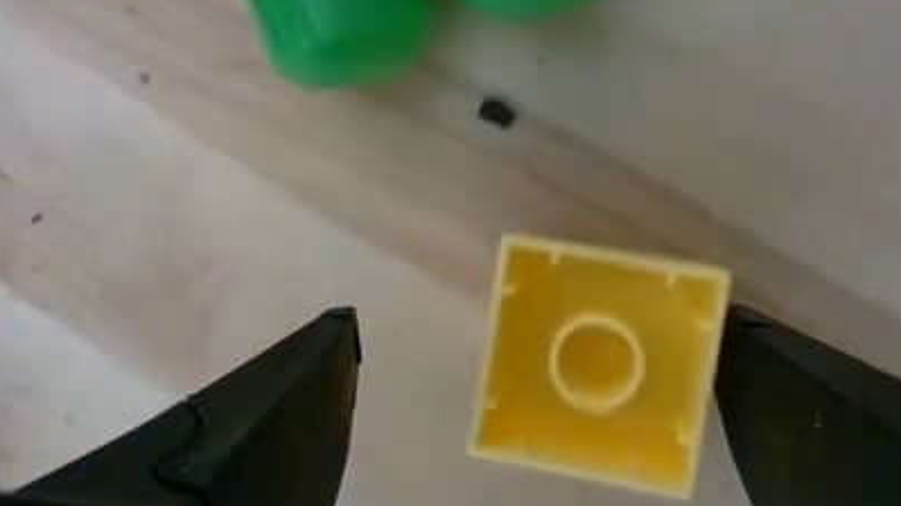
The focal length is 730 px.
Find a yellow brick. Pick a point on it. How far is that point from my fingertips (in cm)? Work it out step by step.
Where the fingertips would meet: at (539, 336), depth ≈ 11.0 cm
Yellow brick: at (608, 315), depth ≈ 9.8 cm
Forward = object depth − fingertip depth = 9.8 − 11.0 = -1.2 cm
Right of the fingertips ≈ 0.8 cm
Down from the fingertips ≈ -0.5 cm
Total distance = √(forward² + right² + down²) = √((-1.2)² + 0.8² + (-0.5)²) = 1.5 cm
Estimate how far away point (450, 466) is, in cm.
12.2
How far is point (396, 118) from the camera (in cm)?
12.4
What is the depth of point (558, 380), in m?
0.097
